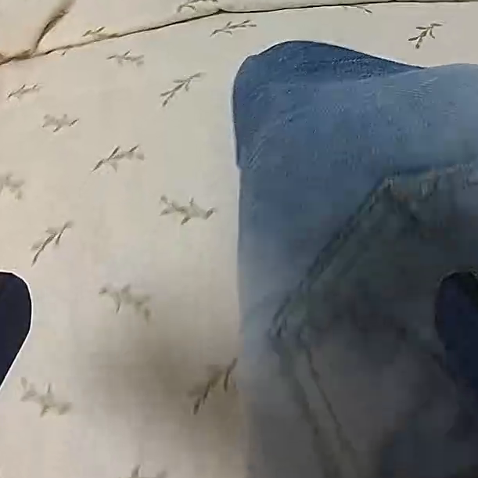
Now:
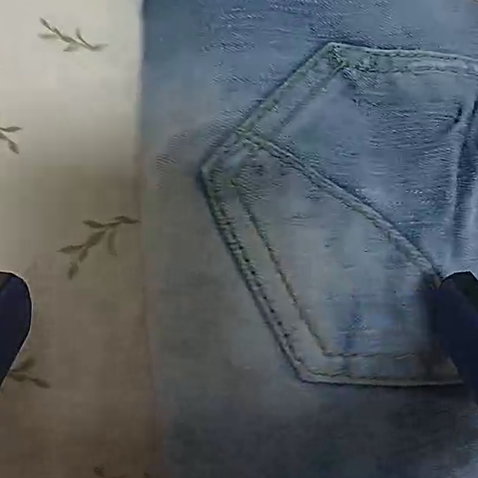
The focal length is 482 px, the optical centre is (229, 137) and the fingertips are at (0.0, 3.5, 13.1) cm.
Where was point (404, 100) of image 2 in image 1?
[465, 219]
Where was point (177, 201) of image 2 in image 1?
[258, 357]
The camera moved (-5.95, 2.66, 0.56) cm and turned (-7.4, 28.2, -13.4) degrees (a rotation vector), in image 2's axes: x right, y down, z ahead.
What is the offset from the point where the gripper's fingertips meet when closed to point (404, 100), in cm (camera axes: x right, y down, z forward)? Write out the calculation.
Same point in image 1: (465, 219)
Lens distortion: large, but it has little effect on this depth
With the camera's turn undone = (465, 219) rotated by (7.4, -28.2, 13.4) degrees = (196, 171)
Shift in x = 196 − 404 = -208 px
Pixels from centre = 196 − 229 = -33 px
Depth = (focal length × move right − pixels from centre × move ahead) ÷ shift = (482 × (-5.95) − (-33) × 0.56) ÷ (-208) = (-2867.9 − (-18.48)) ÷ (-208) = -2849.42 ÷ (-208) = 13.7 cm
Right of the camera ≈ 5.2 cm
Down from the camera ≈ -1.1 cm
From the fingertips = (right, down, depth) − fingertips = (5.2, -1.1, 13.7) − (0.0, 3.5, 13.1) = (5.2, -4.6, 0.6) cm
If I closed now, would that point be between the fingertips? no
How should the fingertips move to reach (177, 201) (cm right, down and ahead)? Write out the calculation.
Same point in image 1: (258, 357)
Lens distortion: large, but it has little effect on this depth
With the camera's turn undone = (258, 357) rotated by (7.4, -28.2, 13.4) degrees = (-38, 278)
Shift in x = -38 − 177 = -215 px
Pixels from centre = -38 − 229 = -267 px
Depth = (focal length × move right − pixels from centre × move ahead) ÷ shift = (482 × (-5.95) − (-267) × 0.56) ÷ (-215) = (-2867.9 − (-149.52)) ÷ (-215) = -2718.38 ÷ (-215) = 12.6 cm
Right of the camera = (x − centre x) × depth ÷ focal length = (177 − 229) × 12.6 ÷ 482 = -1.4 cm
Down from the camera = (y − centre y) × depth ÷ focal length = (201 − 137) × 12.6 ÷ 482 = 1.7 cm
From the fingertips = (right, down, depth) − fingertips = (-1.4, 1.7, 12.6) − (0.0, 3.5, 13.1) = (-1.4, -1.8, -0.5) cm
If I closed now, would that point be between the fingertips? maybe
